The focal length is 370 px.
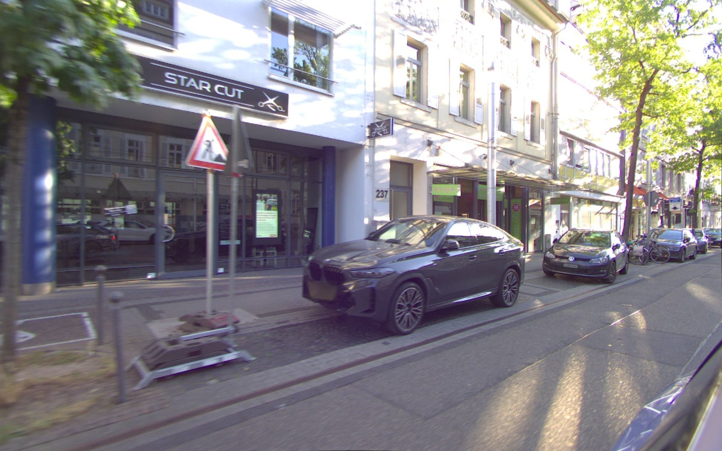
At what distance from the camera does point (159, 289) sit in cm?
748

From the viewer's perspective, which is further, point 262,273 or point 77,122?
point 262,273

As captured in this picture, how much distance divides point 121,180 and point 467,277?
13559 mm

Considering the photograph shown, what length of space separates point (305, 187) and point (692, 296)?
10.6 metres

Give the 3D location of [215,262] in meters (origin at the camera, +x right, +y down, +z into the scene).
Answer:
(-3.62, 1.03, 9.59)

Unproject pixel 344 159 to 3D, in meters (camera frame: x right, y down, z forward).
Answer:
(-0.38, -1.88, 11.85)

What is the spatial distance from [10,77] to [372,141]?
29.2 ft

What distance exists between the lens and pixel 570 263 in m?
10.3

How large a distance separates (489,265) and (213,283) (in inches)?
229

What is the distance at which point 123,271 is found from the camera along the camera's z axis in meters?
8.34

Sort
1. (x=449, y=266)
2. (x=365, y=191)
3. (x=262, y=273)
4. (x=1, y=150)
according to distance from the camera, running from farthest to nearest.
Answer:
1. (x=365, y=191)
2. (x=262, y=273)
3. (x=1, y=150)
4. (x=449, y=266)

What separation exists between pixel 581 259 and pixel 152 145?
1139cm

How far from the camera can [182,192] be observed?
15.5 m

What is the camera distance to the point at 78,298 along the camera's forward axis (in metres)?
6.55

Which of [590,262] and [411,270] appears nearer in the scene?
[411,270]

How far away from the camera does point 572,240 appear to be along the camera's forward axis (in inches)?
492

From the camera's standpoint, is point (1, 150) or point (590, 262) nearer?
point (1, 150)

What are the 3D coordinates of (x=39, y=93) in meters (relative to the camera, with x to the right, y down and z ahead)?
(-3.03, -1.18, 3.57)

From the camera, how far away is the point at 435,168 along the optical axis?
41.1 ft

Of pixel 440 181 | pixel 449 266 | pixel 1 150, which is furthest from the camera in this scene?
pixel 440 181

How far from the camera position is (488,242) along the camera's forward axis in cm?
688

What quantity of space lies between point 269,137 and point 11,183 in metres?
7.44

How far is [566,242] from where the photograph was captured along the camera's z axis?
36.3ft
